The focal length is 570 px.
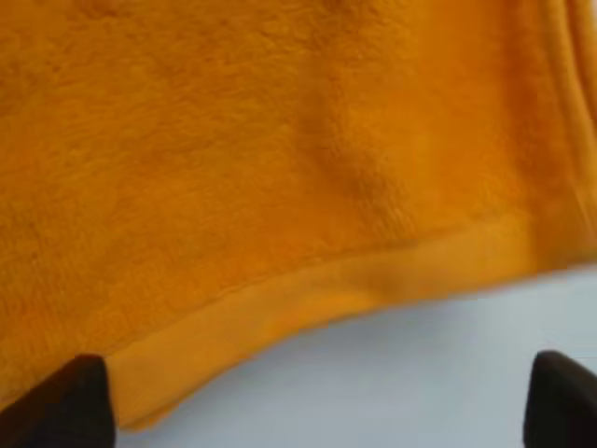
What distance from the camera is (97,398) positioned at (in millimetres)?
112

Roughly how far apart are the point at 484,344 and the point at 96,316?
0.17 meters

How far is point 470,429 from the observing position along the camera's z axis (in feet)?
0.82

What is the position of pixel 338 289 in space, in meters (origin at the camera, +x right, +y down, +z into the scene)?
(0.010, 0.017, 0.148)

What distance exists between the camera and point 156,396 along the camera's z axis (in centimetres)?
13.0

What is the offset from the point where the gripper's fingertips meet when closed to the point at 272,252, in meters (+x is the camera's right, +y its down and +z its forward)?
(-0.010, -0.023, 0.023)

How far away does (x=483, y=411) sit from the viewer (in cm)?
25.1

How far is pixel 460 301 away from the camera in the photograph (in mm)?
223

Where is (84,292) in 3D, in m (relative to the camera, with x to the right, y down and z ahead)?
(-0.048, 0.015, 0.126)

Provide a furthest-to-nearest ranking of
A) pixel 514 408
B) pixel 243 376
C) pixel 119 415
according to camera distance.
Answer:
pixel 514 408
pixel 243 376
pixel 119 415

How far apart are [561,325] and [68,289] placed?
221 mm

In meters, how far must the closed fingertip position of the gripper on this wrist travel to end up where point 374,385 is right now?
0.10

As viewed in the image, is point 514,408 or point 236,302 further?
point 514,408

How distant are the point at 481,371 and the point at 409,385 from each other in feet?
0.13

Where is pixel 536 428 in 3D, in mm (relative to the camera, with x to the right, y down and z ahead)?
(46, 40, 113)

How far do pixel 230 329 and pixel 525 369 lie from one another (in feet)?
0.57

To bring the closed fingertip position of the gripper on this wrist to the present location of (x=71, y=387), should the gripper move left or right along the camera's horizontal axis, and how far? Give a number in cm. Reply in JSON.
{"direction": "left", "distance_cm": 4.3}

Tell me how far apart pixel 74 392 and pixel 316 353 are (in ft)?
0.34

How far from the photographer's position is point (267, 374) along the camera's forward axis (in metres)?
0.18

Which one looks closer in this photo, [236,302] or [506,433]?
[236,302]

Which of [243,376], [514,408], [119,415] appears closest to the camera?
[119,415]

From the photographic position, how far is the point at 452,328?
0.23 meters

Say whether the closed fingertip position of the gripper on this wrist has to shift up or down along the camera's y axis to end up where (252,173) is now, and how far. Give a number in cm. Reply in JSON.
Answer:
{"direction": "up", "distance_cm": 4.3}

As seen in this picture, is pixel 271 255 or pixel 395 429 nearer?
pixel 271 255

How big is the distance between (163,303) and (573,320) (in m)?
0.21

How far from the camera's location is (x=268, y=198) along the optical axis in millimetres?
142

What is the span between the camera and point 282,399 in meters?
0.19
